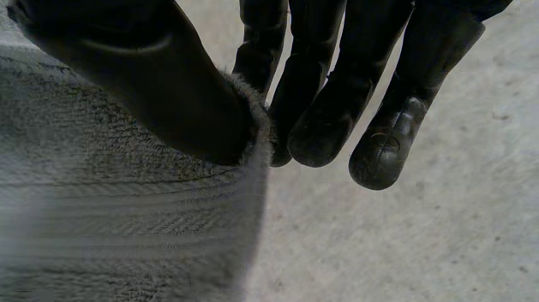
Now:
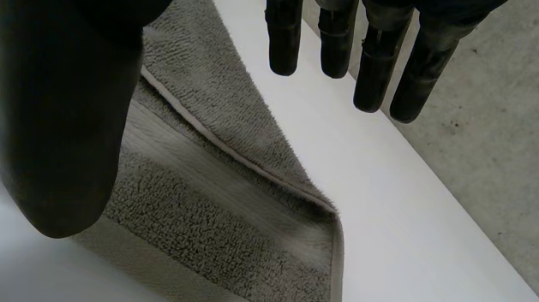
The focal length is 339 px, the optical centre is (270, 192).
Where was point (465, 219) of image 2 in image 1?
out of view
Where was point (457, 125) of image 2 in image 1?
[280, 284]
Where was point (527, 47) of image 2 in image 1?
[328, 234]
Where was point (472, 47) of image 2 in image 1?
[294, 224]
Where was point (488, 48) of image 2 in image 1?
[304, 227]
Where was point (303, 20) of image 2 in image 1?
hidden
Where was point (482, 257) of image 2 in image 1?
out of view
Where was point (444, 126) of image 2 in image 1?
[271, 283]
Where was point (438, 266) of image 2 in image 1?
out of view
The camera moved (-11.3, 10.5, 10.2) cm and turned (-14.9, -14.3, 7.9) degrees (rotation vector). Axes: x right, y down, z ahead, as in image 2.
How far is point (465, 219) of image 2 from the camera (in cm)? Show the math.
Same point in image 1: out of view, so can't triangulate
Depth by eye ≈ 56.3 cm
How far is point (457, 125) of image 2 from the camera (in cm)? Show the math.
Same point in image 1: (280, 284)
Lens distortion: small
Without the rotation = (280, 284) rotated by (14.9, 14.3, -7.9) degrees = (372, 187)
Parallax in x = 372 - 457 = -85 px
Pixels from centre = 372 - 270 = 102 px
Depth = (focal length × move right - pixels from centre × move ahead) / parallax = (339 × (-11.3) - 102 × 10.2) / (-85) = (-3830.7 - 1040.4) / (-85) = -4871.1 / (-85) = 57.3 cm
